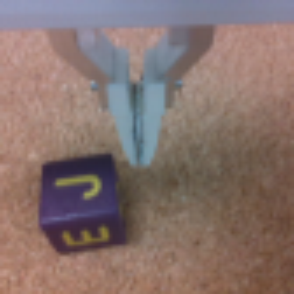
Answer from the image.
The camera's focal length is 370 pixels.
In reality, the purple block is 34mm wide.
